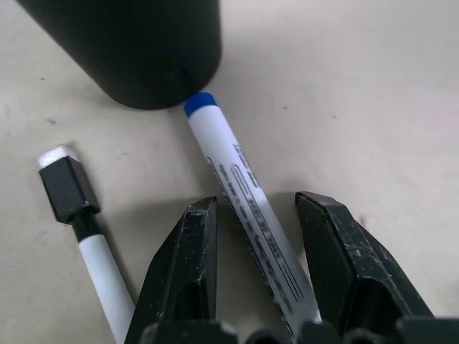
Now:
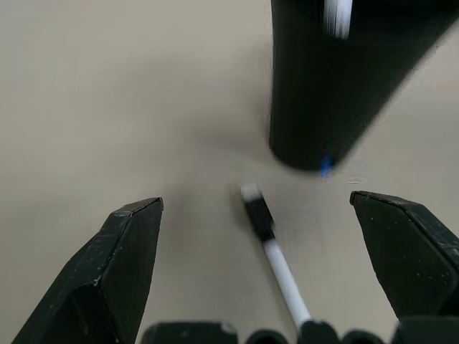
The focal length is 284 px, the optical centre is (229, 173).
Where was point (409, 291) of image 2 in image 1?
on the gripper
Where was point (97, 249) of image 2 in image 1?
on the gripper
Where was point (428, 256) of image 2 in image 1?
on the gripper
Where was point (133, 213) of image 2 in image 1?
on the gripper
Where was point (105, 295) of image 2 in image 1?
on the gripper
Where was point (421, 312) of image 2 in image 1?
on the gripper
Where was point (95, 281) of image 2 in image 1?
on the gripper
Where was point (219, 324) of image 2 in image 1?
on the gripper
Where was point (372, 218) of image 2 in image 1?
on the gripper
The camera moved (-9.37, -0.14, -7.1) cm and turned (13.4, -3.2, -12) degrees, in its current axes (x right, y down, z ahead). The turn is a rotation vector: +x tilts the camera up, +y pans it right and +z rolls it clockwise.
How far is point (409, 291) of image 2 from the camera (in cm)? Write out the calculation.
Same point in image 1: it moves with the camera, so can't triangulate
Depth by eye ≈ 7.2 cm
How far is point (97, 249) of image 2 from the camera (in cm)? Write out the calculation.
Same point in image 1: it moves with the camera, so can't triangulate
Depth by eye ≈ 6.5 cm
